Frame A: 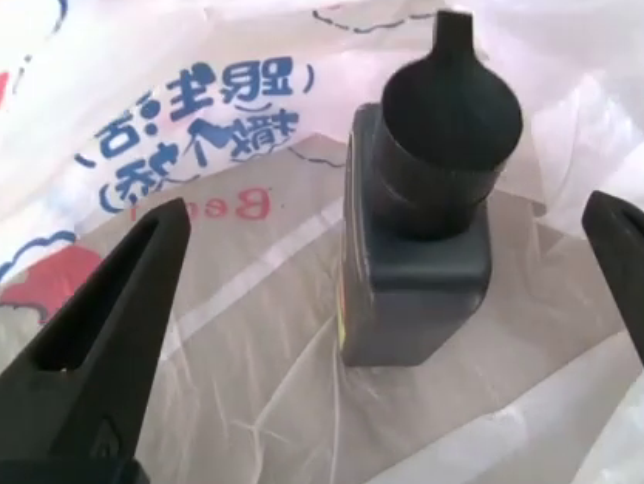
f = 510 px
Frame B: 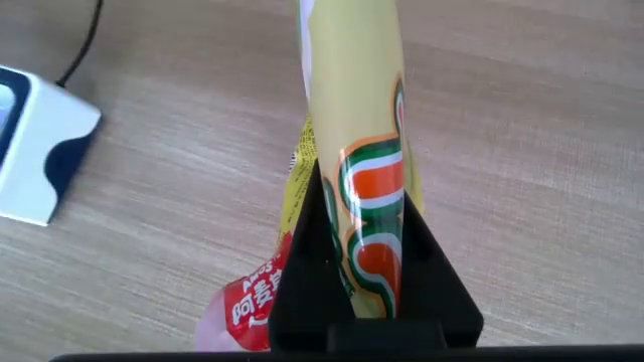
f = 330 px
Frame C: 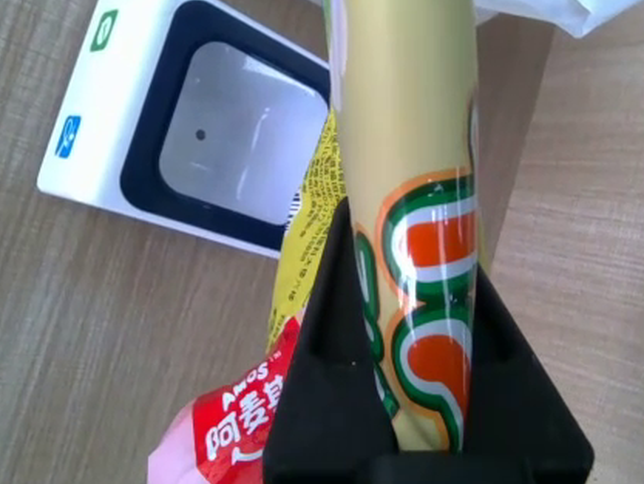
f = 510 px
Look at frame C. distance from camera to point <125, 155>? 22 cm
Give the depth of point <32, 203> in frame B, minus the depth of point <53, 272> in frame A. 4 cm
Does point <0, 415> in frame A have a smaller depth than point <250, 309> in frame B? Yes
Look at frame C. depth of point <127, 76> 22 cm
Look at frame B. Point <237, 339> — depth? 11 cm
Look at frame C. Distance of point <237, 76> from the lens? 25 cm
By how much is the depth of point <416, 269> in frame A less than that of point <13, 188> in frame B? 13 cm
